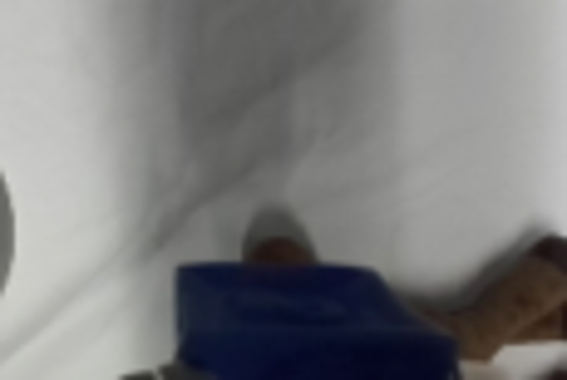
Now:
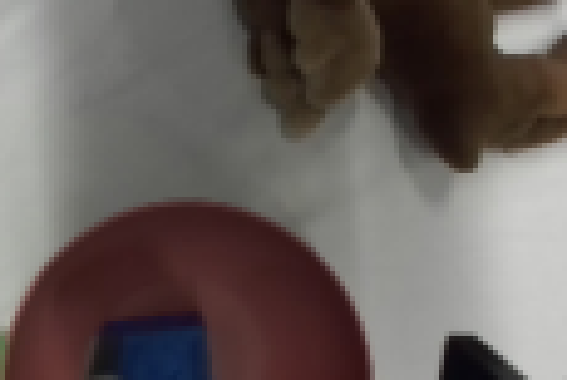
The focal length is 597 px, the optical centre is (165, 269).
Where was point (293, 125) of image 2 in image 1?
out of view
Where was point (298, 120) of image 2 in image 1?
out of view
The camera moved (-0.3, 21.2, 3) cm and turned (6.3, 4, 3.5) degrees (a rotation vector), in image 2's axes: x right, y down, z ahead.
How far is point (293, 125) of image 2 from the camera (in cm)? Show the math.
In image 1: out of view, so can't triangulate
Estimated depth: about 31.8 cm
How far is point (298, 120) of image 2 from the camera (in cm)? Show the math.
In image 1: out of view, so can't triangulate
Estimated depth: about 31.4 cm
